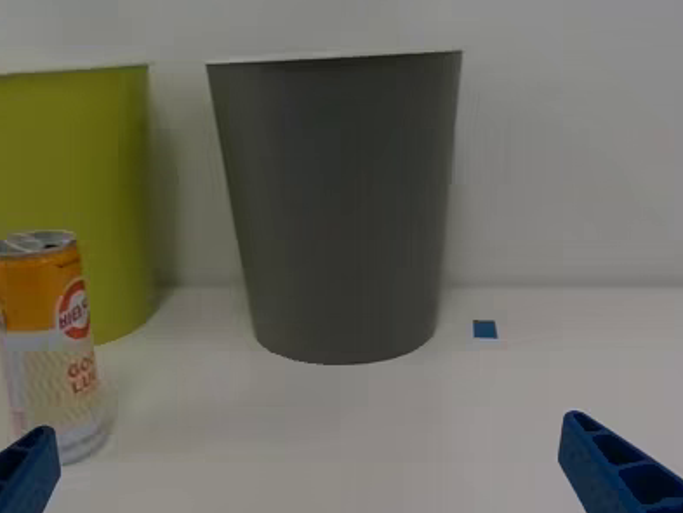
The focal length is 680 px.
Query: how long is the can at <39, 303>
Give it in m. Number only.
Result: 0.138
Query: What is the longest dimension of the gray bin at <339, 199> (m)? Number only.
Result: 0.226
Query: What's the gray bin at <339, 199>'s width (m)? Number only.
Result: 0.161
